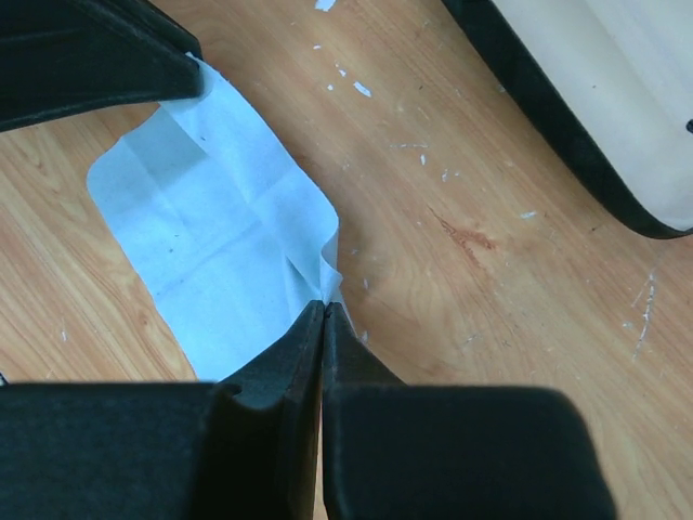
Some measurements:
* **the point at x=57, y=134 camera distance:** 0.19 meters
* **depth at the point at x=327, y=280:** 0.15 meters
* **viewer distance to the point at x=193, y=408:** 0.03 meters
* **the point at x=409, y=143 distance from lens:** 0.17 meters
